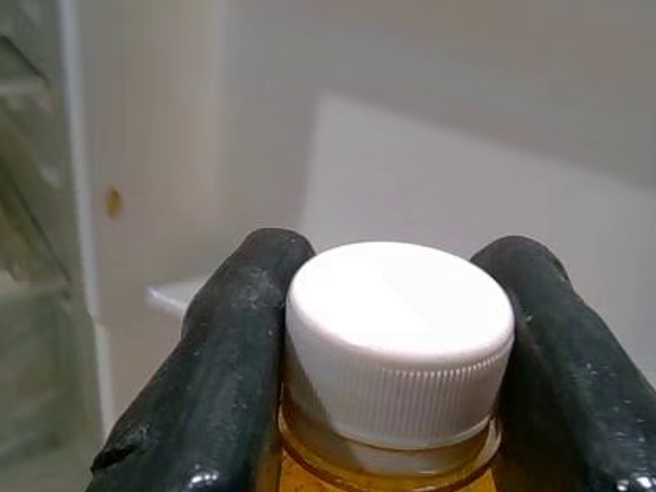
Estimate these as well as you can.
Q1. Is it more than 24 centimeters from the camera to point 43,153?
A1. yes

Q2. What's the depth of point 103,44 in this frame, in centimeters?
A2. 26.6 centimeters

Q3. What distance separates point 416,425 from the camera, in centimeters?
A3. 7.0 centimeters

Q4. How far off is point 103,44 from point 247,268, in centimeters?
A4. 21.9 centimeters

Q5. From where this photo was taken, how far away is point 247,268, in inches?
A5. 3.3 inches

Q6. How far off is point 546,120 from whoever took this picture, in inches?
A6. 10.6 inches

